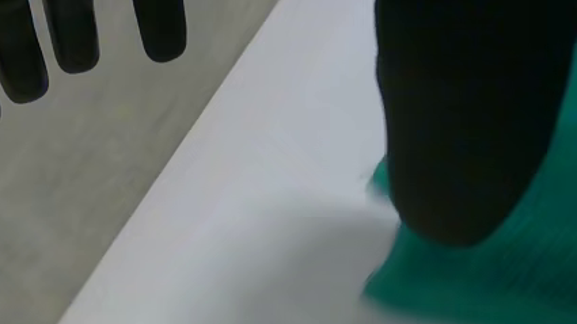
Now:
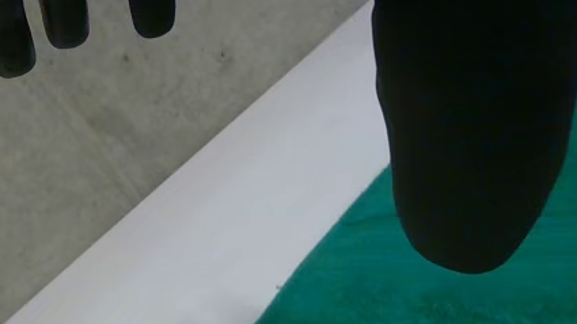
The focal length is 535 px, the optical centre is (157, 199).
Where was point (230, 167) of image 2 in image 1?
out of view
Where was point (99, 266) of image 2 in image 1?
out of view
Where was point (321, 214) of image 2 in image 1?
out of view
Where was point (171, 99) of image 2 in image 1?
out of view
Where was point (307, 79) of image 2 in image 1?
out of view
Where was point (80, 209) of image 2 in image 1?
out of view
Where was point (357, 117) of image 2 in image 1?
out of view
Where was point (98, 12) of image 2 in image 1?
out of view
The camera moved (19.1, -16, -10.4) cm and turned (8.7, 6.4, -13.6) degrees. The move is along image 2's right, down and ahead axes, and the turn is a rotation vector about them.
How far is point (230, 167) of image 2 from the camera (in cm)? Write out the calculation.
Match in image 1: out of view, so can't triangulate
Estimated depth ≈ 56.5 cm
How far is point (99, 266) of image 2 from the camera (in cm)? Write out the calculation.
Match in image 1: out of view, so can't triangulate
Estimated depth ≈ 58.5 cm
